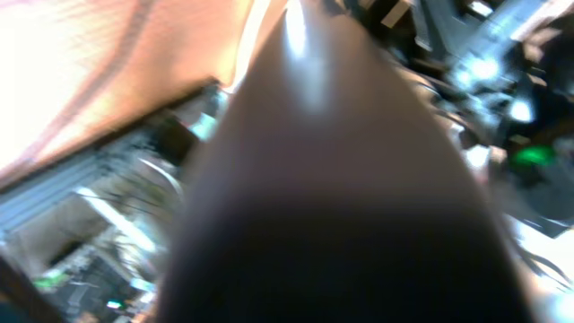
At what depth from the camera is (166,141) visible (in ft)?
1.441

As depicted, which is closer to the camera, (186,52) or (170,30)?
(170,30)

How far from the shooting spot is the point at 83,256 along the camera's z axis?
6.725ft

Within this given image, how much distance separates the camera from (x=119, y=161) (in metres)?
0.424

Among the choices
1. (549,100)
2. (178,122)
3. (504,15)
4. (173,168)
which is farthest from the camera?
(178,122)

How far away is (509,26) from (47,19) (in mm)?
352

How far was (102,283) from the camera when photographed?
2.114 metres

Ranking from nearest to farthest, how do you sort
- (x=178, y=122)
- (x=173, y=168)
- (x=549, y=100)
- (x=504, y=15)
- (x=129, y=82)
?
1. (x=504, y=15)
2. (x=549, y=100)
3. (x=129, y=82)
4. (x=173, y=168)
5. (x=178, y=122)

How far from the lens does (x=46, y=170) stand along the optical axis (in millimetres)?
349

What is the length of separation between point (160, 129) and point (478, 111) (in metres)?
0.407

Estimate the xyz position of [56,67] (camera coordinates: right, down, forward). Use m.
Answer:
(-0.233, -0.095, 0.290)

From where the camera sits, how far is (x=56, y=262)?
2.076 m

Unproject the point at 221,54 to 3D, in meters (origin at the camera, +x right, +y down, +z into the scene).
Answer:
(-0.119, -0.194, 0.524)

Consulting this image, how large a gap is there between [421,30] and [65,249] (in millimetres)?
2609

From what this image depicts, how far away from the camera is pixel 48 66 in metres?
0.283

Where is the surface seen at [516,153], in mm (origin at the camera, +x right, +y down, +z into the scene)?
(180, -6, 227)

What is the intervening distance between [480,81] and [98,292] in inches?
105.08

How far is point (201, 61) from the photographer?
48.5cm

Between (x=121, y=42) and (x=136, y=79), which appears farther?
(x=136, y=79)

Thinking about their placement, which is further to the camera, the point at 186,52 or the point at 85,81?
the point at 186,52

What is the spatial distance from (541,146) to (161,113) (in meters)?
0.463

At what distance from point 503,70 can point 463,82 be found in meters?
0.029

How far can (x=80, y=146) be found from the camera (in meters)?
0.380
